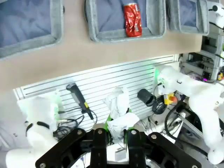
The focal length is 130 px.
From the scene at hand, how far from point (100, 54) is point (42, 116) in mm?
353

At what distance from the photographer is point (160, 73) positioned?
2.650 feet

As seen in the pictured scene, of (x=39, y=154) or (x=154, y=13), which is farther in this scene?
(x=154, y=13)

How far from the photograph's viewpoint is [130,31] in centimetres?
42.6

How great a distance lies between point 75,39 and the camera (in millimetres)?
403

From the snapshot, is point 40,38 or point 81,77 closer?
point 40,38

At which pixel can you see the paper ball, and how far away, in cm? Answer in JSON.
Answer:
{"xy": [118, 105], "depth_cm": 13.1}

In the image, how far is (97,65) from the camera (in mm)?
478

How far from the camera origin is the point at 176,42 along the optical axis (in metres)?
0.586

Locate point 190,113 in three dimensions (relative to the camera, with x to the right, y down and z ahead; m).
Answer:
(1.680, 0.602, 2.396)

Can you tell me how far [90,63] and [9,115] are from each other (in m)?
0.649

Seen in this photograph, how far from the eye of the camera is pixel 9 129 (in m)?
0.630

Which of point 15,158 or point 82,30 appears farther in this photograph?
point 82,30

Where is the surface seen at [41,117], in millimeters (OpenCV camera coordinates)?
(-302, 130, 460)

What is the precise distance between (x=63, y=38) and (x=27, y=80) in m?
0.200

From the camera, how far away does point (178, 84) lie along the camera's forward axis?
69.8 centimetres

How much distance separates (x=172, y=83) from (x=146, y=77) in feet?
0.550

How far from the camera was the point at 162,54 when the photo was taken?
1.902 ft
